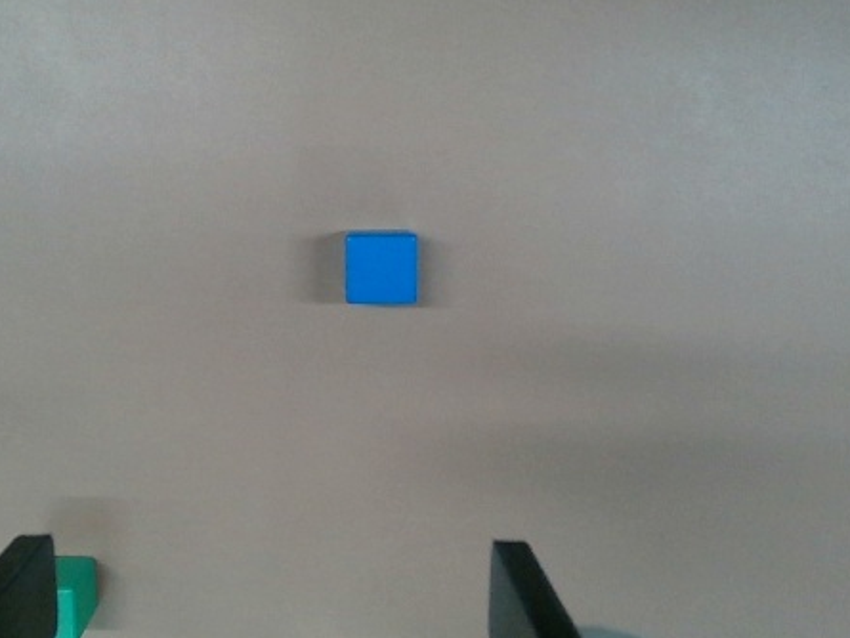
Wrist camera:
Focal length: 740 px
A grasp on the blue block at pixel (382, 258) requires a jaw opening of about 5 cm.
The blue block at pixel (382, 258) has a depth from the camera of 52 cm.
